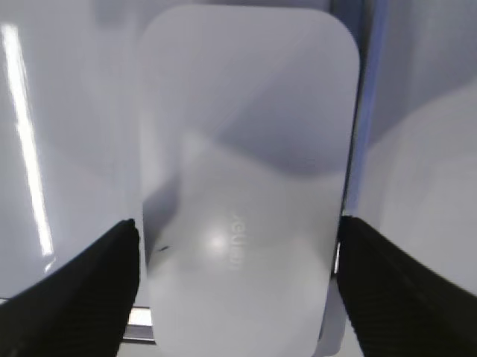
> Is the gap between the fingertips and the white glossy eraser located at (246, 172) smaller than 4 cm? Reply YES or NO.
YES
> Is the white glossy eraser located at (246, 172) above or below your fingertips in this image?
above
